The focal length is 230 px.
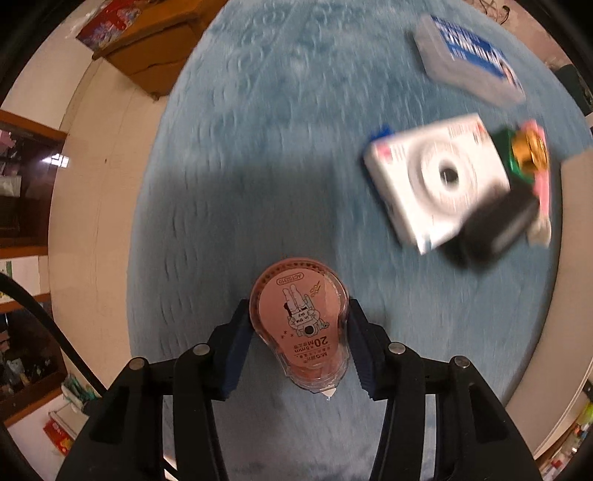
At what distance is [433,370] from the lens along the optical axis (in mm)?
61

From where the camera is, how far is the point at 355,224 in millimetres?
113

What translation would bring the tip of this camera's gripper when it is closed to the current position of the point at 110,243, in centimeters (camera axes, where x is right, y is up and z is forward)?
(-88.2, 5.8, 68.8)

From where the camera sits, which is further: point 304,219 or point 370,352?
point 304,219

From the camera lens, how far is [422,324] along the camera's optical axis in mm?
113

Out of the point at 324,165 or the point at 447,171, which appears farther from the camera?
the point at 324,165

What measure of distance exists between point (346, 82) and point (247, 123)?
66 mm

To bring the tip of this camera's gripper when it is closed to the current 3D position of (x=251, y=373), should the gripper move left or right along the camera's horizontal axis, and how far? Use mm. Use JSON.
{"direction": "left", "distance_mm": 27}

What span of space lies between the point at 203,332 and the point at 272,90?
151mm

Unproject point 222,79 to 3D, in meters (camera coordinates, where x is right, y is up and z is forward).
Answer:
(-0.049, 0.111, 0.114)

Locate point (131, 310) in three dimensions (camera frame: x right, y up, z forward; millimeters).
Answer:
(-115, -44, 125)

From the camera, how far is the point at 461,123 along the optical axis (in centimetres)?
8.8

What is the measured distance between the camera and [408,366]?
6.2 cm

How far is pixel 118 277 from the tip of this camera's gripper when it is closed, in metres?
1.089

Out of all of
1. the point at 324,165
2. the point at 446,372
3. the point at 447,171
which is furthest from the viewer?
the point at 324,165

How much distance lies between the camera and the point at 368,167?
0.109m

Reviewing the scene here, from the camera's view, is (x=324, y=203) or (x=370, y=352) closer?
(x=370, y=352)

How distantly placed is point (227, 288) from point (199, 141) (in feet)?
0.290

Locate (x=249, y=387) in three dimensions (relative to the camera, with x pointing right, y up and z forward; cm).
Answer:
(-2.9, -8.7, 12.1)

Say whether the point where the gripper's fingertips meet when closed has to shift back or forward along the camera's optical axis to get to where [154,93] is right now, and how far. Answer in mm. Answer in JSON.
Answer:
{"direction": "forward", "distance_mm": 590}

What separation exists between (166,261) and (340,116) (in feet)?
0.432

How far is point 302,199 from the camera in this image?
11.5 cm

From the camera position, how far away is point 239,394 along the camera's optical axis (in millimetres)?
122

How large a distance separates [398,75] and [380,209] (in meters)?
0.097

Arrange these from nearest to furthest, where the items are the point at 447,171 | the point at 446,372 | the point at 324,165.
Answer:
1. the point at 446,372
2. the point at 447,171
3. the point at 324,165

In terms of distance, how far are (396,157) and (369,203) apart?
2.8 centimetres

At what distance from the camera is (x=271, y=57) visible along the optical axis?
111 millimetres
